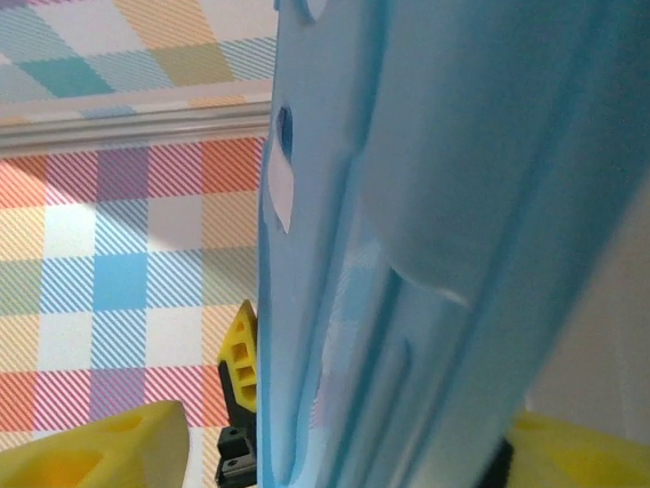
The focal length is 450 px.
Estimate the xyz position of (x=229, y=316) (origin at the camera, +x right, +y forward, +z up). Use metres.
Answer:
(-0.144, 0.668, -0.108)

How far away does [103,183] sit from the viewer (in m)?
0.72

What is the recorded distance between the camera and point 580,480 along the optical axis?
0.07 m

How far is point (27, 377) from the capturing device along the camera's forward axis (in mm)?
674

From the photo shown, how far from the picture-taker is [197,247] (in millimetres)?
688

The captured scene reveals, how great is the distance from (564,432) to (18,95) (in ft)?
2.55

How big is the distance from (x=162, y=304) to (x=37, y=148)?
347mm

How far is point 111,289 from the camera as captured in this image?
27.11 inches

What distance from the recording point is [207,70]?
1.969ft

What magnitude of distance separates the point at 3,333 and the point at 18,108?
0.35 meters

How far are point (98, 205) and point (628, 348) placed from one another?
2.345 ft

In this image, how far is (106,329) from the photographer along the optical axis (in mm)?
678

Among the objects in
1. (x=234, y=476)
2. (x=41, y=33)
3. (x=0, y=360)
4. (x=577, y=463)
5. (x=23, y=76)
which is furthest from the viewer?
(x=0, y=360)

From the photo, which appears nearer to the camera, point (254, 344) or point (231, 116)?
point (254, 344)

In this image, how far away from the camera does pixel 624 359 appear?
0.905 feet

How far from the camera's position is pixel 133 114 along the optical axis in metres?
0.70

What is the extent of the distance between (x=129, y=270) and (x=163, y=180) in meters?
0.15

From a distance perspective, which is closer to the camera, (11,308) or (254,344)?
(254,344)

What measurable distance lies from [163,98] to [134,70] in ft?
0.25

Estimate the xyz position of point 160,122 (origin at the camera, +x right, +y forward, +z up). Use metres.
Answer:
(-0.260, 0.706, 0.191)

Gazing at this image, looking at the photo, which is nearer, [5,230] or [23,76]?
[23,76]

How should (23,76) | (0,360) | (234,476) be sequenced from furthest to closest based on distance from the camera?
(0,360)
(23,76)
(234,476)

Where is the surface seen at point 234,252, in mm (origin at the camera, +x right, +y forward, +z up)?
(-137, 682, -12)
